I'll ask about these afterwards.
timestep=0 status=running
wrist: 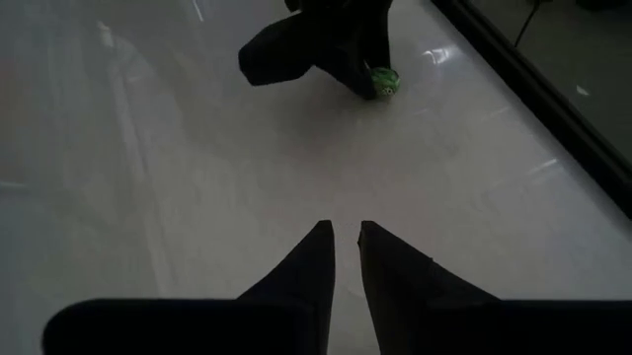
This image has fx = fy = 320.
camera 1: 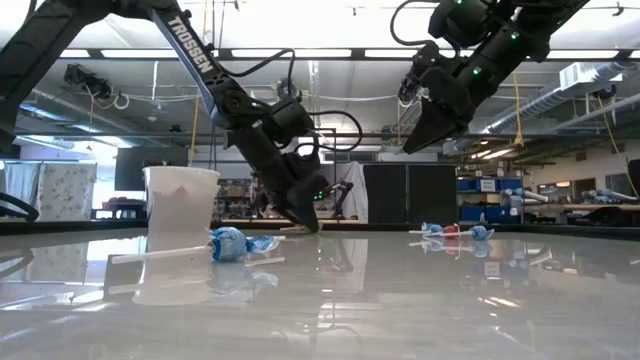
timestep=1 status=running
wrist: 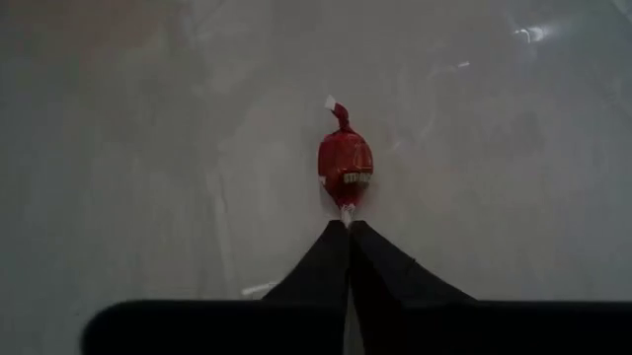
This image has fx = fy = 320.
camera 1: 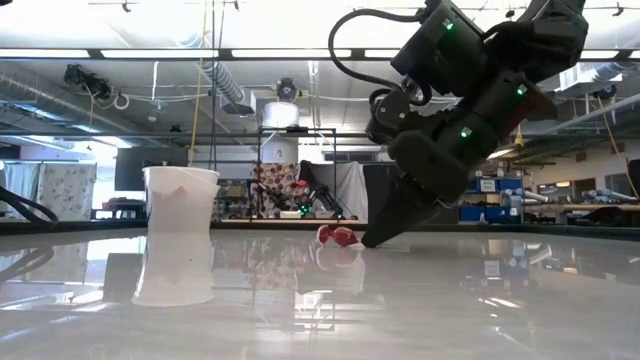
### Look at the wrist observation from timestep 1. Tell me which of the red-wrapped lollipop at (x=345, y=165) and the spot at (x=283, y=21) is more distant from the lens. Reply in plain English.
My answer is the spot at (x=283, y=21).

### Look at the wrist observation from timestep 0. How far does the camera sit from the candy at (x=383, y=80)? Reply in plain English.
11 inches, roughly.

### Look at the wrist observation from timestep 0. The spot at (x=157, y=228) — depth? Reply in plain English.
Looks like 9 inches.

